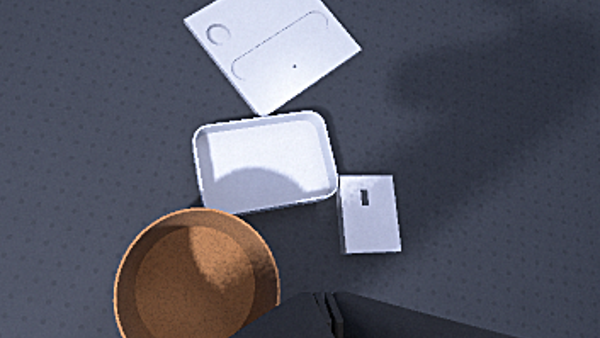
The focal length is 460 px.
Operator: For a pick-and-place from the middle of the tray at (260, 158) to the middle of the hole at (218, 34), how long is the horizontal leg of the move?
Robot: 0.163 m
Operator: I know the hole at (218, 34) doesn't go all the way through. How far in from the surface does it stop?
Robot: 0.008 m
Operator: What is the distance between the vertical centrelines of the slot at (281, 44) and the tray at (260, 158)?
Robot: 0.148 m
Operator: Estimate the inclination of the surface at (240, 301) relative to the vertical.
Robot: 89°
